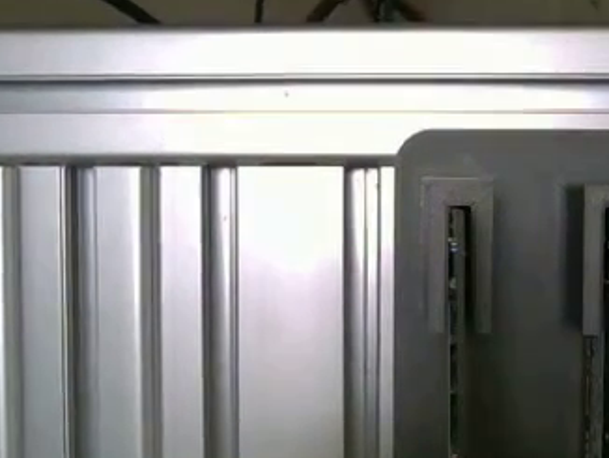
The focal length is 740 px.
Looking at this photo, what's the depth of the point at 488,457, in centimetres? 19.0 centimetres.
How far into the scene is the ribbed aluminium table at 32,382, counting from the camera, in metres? 0.221 metres.
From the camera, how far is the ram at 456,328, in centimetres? 17.5 centimetres.
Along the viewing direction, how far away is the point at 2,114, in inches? 8.6 inches.
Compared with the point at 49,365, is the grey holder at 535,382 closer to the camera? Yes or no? Yes.
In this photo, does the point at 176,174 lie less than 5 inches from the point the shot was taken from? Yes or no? No.
